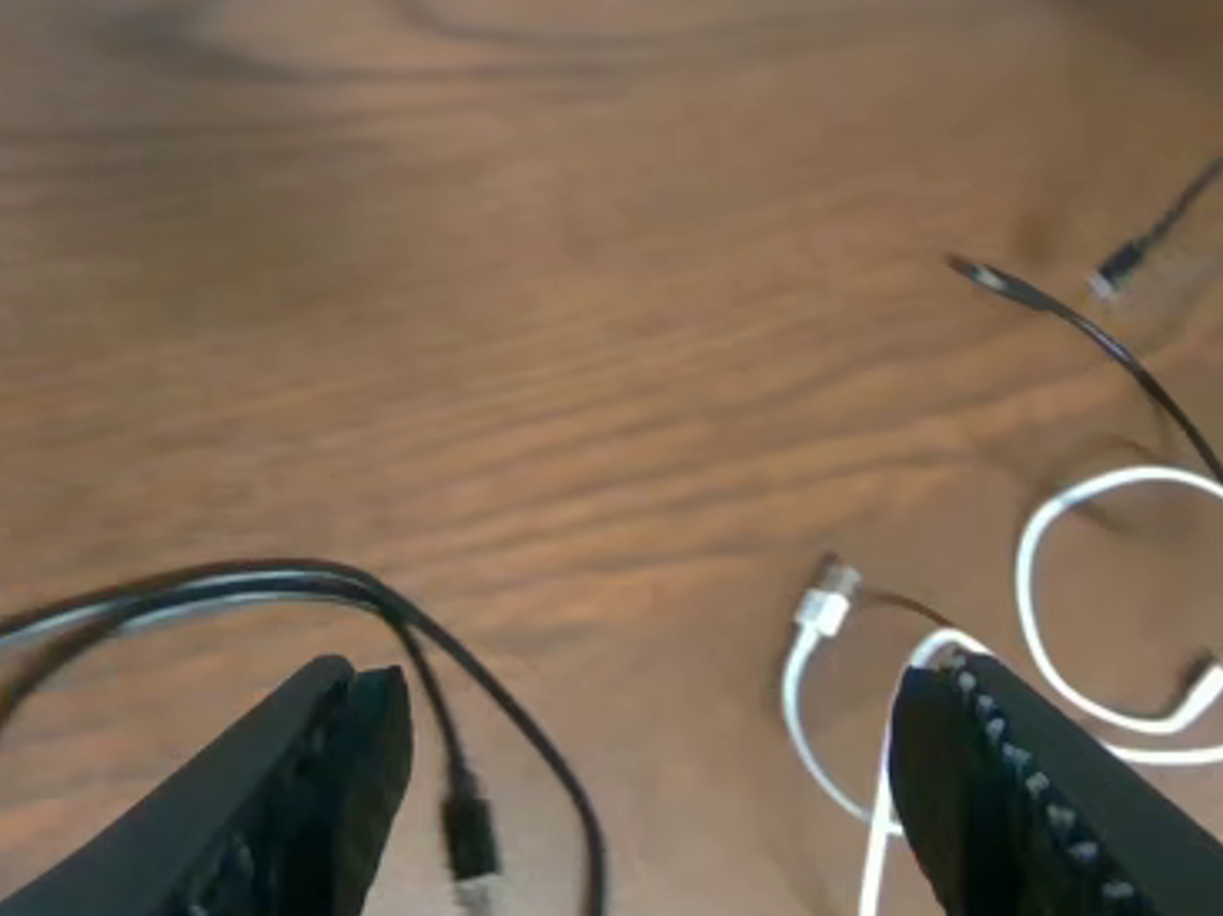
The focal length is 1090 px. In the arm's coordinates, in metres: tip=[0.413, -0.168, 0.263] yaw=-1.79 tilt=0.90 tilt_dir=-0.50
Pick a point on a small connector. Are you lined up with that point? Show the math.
Small connector: pixel (827, 603)
Spot straight below the gripper: (353, 762)
Gap right in the picture ≈ 0.160 m
Gap up in the picture ≈ 0.057 m
Picture right, in the arm's axes = (cos(yaw), sin(yaw)) = (cos(-1.79), sin(-1.79)) = (-0.217, -0.976)
Picture up, in the arm's axes = (-sin(yaw), cos(yaw)) = (0.976, -0.217)
Move = gap right * picture right + gap up * picture up = 0.160 * (-0.217, -0.976) + 0.057 * (0.976, -0.217) = (0.021, -0.169) m
Target = tip + move = (0.413, -0.168) + (0.021, -0.169) = (0.434, -0.337) m
Length of the move = sqrt(0.021^2 + (-0.169)^2) = 0.170 m
Lined up (within 0.02 m)? 0.170 >= 0.02, so no
